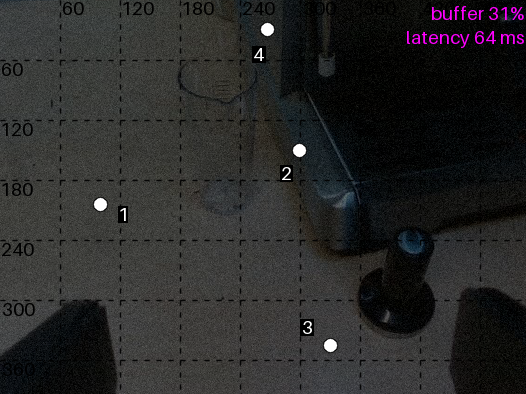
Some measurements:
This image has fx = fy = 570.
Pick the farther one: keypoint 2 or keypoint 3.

keypoint 2

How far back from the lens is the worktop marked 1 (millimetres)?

approx. 439 mm

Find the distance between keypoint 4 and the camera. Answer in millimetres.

approx. 464 mm

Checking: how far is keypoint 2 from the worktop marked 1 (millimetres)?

approx. 158 mm

